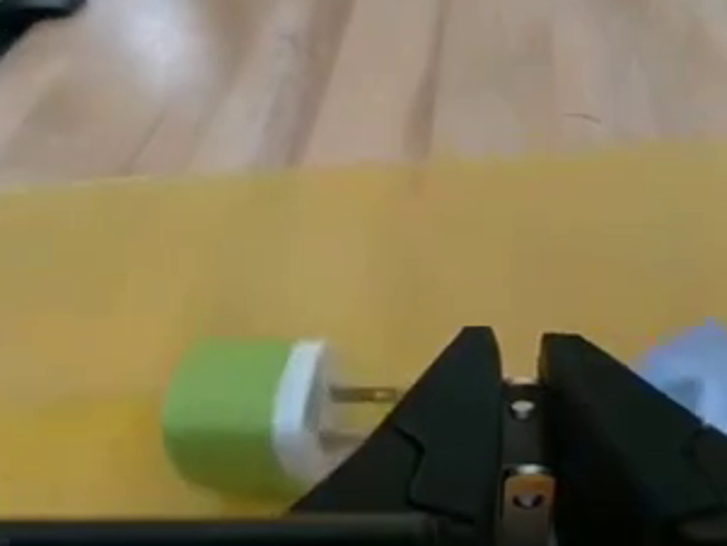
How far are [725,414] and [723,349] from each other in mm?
16

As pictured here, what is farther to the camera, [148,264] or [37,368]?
[37,368]

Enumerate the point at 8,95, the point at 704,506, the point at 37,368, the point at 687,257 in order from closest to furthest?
the point at 704,506 < the point at 687,257 < the point at 37,368 < the point at 8,95

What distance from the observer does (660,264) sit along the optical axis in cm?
16.8

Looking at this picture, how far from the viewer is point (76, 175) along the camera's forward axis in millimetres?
314

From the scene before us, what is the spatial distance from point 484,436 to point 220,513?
13.3cm

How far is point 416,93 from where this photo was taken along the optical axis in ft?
1.007

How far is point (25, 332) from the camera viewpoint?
0.702 feet

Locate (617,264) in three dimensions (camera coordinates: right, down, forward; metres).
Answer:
(0.056, -0.002, 0.169)

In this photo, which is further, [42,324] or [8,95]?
[8,95]

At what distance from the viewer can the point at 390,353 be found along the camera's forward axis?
0.647 ft

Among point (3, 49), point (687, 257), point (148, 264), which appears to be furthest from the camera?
point (3, 49)

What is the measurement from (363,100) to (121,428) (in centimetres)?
15.8

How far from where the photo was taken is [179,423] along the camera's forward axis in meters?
0.175

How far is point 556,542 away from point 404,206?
92 mm

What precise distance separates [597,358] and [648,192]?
0.252ft

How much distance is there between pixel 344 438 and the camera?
0.187 m

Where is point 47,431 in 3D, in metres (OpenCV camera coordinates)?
(-0.084, 0.042, 0.221)

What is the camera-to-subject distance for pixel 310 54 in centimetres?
34.7

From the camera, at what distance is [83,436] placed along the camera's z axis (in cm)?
21.8

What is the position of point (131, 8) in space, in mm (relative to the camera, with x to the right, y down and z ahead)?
(-124, -142, 424)

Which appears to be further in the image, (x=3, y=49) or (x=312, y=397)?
(x=3, y=49)

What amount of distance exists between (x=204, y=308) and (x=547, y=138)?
0.450 feet
